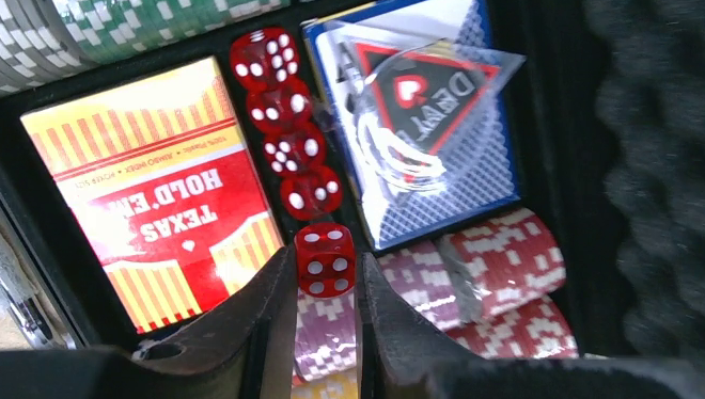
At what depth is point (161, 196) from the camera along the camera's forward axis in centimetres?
16.4

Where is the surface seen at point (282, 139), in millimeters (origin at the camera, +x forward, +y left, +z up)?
(170, 26, 22)

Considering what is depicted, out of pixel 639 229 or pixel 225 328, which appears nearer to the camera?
pixel 225 328

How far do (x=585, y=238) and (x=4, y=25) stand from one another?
8.57 inches

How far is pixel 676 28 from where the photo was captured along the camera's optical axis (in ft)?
0.441

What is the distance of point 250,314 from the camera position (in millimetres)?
91

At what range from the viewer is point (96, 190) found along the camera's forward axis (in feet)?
0.522

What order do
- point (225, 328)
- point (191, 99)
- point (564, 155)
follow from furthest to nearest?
point (564, 155), point (191, 99), point (225, 328)

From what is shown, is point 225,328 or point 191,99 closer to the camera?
point 225,328

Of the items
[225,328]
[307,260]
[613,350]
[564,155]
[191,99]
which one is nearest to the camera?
[225,328]

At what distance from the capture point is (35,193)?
0.513 ft

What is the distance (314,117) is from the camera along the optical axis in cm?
17.5

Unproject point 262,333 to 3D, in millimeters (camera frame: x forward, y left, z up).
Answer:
(82, 16, -24)

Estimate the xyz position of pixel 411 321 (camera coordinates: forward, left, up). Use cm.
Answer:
(8.6, -1.1, -2.3)

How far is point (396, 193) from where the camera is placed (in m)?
0.166

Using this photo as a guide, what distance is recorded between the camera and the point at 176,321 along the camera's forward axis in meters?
0.181

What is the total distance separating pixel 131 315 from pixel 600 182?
0.191 metres

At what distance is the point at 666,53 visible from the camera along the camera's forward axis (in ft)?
0.464

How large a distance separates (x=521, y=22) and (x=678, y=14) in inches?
1.83

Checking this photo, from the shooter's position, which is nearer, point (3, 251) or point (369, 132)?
point (369, 132)

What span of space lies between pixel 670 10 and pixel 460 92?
2.56 inches

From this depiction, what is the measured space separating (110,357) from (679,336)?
0.213 m

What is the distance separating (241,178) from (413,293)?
0.263 ft
